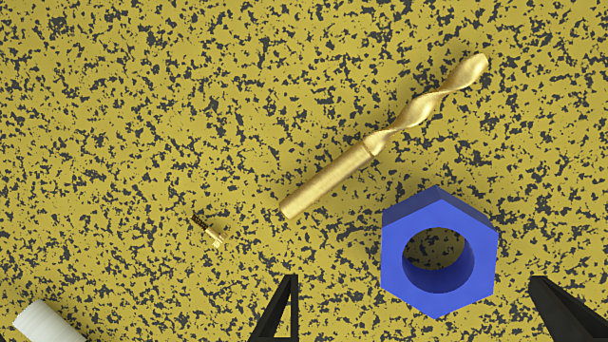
<question>I need the actual distance from the bolt at <210, 231> to the point at <359, 248>, not the on-screen one.
Options: 3.8 in | 6.3 in | 10.3 in | 2.4 in</question>
<answer>2.4 in</answer>
<question>The point at <210, 27> to the point at <485, 134>, how far?
Options: 4.3 in | 2.2 in</question>
<answer>4.3 in</answer>
<question>If I'm looking through this camera, how far away is the bolt at <210, 231>?
Options: 7.9 in | 5.4 in | 3.7 in</question>
<answer>7.9 in</answer>
<question>How far is the nut at <451, 278> from where the picture was taken?
Options: 2.2 in | 7.2 in | 4.0 in</question>
<answer>7.2 in</answer>
